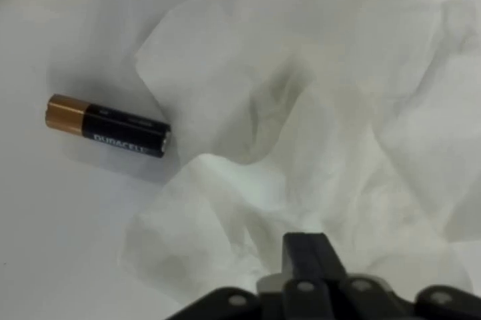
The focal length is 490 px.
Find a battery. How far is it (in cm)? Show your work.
Position in the image: (109, 126)
Opposite edges: (46, 109), (168, 142)
Apparent span = √((168 − 46)² + (142 − 109)²) = 126 px
Physical span ≈ 4.8 cm
Depth = focal length × physical span / apparent span = 490 × 4.8 / 126 = 18.7 cm
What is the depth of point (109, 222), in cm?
21.0
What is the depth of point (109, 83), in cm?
19.3
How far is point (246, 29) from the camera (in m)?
0.18
